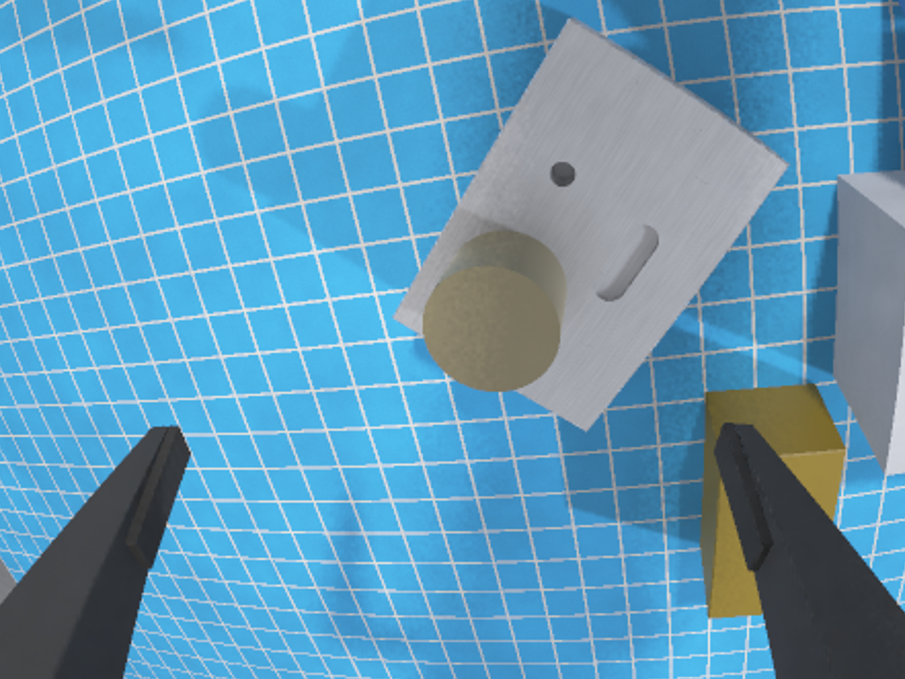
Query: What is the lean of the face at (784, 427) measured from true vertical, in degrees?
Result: Approximately 0°.
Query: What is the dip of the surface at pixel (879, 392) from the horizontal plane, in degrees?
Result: Approximately 90°.
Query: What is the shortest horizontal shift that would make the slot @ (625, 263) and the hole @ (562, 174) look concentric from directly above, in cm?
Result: Approximately 3 cm.
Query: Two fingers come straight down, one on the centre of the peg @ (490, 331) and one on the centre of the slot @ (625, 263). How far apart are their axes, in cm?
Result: Approximately 4 cm.
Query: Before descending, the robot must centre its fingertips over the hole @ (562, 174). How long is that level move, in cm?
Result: Approximately 3 cm.
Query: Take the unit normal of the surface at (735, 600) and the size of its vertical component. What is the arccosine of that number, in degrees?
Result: Approximately 0°.
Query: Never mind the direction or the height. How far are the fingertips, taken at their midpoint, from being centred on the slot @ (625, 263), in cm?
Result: Approximately 3 cm.
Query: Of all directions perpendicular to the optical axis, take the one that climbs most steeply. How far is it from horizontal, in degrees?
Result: Approximately 29°.
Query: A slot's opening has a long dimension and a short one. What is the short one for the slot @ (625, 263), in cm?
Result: Approximately 1 cm.
